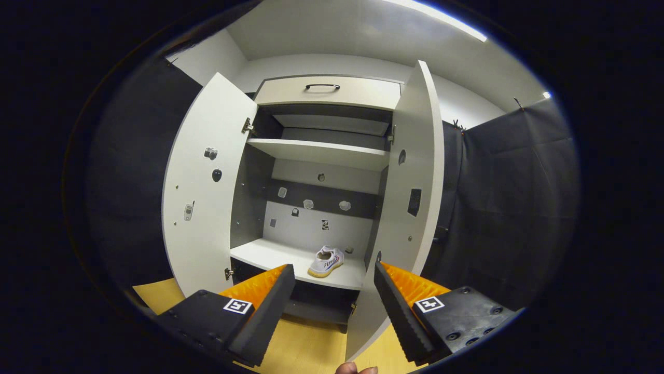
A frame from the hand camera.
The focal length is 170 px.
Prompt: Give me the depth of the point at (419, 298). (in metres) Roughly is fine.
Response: 0.07 metres

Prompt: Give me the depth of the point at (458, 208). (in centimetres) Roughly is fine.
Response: 90 centimetres

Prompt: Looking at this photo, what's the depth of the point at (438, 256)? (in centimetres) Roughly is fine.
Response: 92 centimetres

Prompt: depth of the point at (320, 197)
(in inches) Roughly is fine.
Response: 29 inches

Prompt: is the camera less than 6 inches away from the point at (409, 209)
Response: no

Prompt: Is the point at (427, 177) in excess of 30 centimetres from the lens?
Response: no

